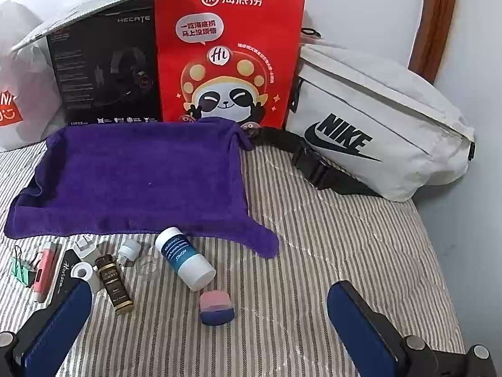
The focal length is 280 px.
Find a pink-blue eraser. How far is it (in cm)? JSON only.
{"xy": [216, 308], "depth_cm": 27.7}
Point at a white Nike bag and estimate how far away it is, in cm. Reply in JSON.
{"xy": [375, 125], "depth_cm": 36.0}
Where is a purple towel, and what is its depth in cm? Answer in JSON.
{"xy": [137, 179], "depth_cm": 42.3}
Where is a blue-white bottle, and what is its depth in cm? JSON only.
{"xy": [186, 258], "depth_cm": 30.2}
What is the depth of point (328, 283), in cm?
31.4
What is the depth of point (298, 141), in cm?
45.9
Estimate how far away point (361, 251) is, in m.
0.34
